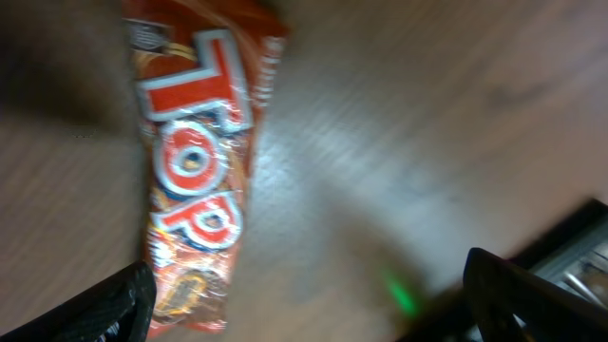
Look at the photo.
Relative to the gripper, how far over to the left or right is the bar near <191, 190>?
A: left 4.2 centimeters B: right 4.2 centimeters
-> A
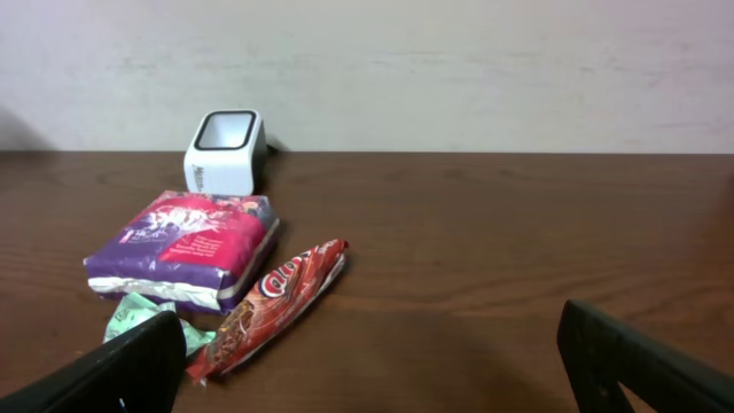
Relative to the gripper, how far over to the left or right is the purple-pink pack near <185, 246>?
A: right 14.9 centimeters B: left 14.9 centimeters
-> B
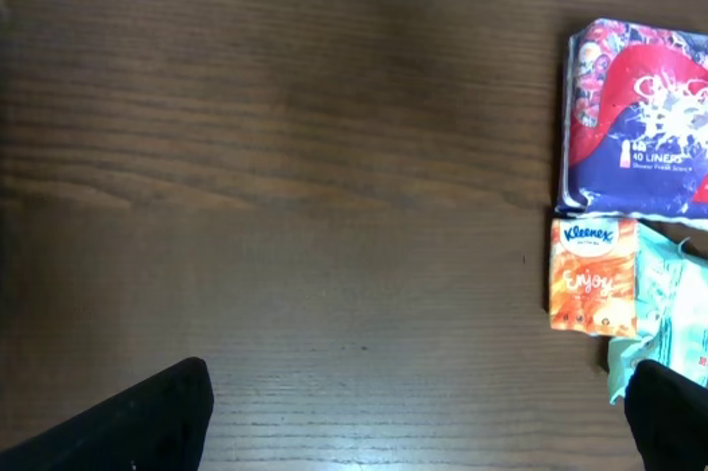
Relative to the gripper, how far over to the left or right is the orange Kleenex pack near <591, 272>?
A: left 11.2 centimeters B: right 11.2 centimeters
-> B
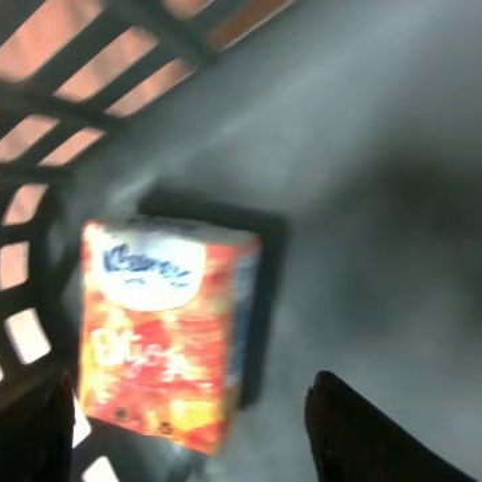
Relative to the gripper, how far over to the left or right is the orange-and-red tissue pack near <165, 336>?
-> Left 0.6 centimeters
